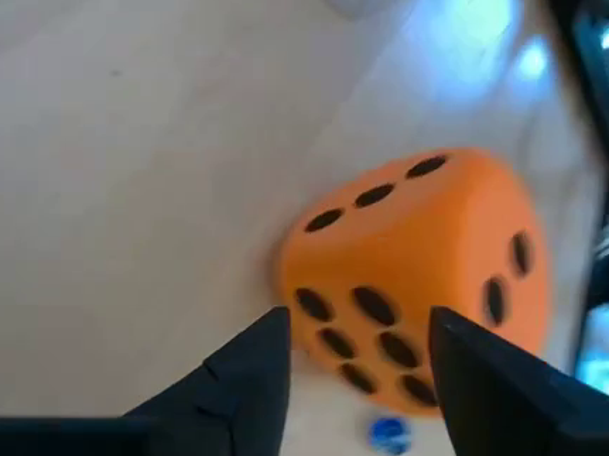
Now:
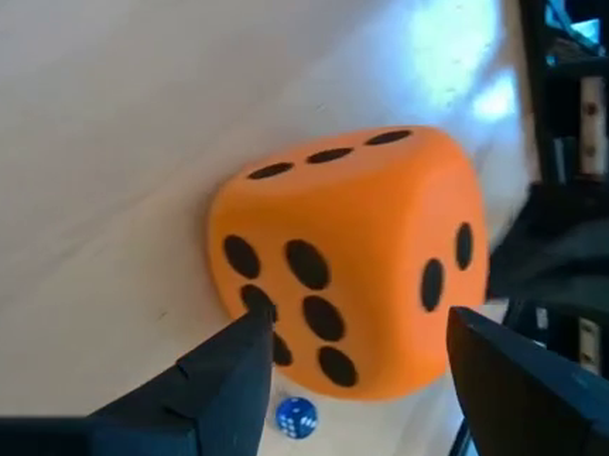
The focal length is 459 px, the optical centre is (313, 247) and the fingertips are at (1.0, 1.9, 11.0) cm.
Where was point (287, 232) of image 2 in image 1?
[350, 278]
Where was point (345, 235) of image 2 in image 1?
[406, 269]
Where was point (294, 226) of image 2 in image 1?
[355, 272]
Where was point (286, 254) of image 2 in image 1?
[354, 299]
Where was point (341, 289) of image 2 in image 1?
[410, 321]
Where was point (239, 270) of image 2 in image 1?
[314, 316]
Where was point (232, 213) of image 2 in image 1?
[297, 268]
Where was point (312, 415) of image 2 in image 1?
[404, 434]
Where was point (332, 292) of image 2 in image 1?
[402, 327]
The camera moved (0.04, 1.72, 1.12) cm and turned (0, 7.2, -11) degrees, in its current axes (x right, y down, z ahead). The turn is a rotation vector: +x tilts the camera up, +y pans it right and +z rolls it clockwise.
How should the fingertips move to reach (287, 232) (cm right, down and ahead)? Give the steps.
Match in image 1: (350, 278)
Lens distortion: small
With the camera's turn undone = (350, 278) rotated by (0, -7.2, 11) degrees = (286, 279)
Parallax in y = 279 - 232 = 47 px
Pixels from centre = 279 - 247 = 32 px
Depth = (focal length * move down - pixels from centre * move ahead) / parallax = (459 * 1.72 - 32 * 1.12) / 47 = (789.48 - 35.84) / 47 = 753.64 / 47 = 16.0 cm
Right of the camera = (x - centre x) * depth / focal length = (287 - 313) * 16.0 / 459 = -0.9 cm
Down from the camera = (y - centre y) * depth / focal length = (232 - 247) * 16.0 / 459 = -0.5 cm
From the fingertips = (right, down, depth) - fingertips = (-0.9, -0.5, 16.0) - (1.0, 1.9, 11.0) = (-1.9, -2.4, 5.0) cm
If I closed now, would that point be between the fingertips? no
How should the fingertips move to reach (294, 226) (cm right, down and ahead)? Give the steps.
Match in image 1: (355, 272)
Lens distortion: small
With the camera's turn undone = (355, 272) rotated by (0, -7.2, 11) degrees = (292, 274)
Parallax in y = 274 - 226 = 48 px
Pixels from centre = 274 - 247 = 27 px
Depth = (focal length * move down - pixels from centre * move ahead) / parallax = (459 * 1.72 - 27 * 1.12) / 48 = (789.48 - 30.24) / 48 = 759.24 / 48 = 15.8 cm
Right of the camera = (x - centre x) * depth / focal length = (294 - 313) * 15.8 / 459 = -0.7 cm
Down from the camera = (y - centre y) * depth / focal length = (226 - 247) * 15.8 / 459 = -0.7 cm
From the fingertips = (right, down, depth) - fingertips = (-0.7, -0.7, 15.8) - (1.0, 1.9, 11.0) = (-1.7, -2.6, 4.8) cm
If I closed now, would that point be between the fingertips? no
